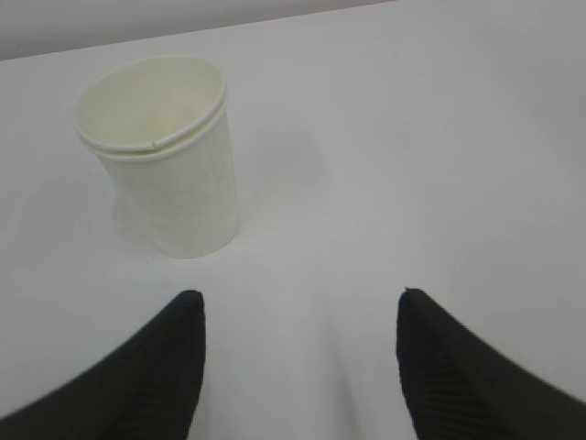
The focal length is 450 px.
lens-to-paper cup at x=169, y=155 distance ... 18.9 centimeters.
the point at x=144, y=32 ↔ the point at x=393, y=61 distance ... 26.7 centimeters.
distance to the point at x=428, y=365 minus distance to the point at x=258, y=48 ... -32.3 centimeters.
